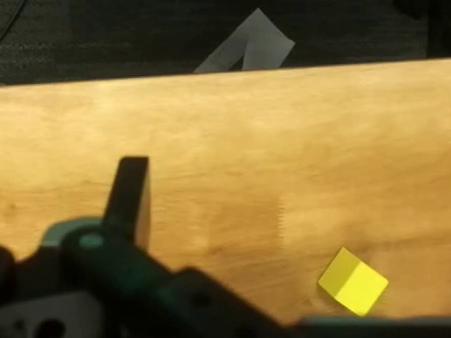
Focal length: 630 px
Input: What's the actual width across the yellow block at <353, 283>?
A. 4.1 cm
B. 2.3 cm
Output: A
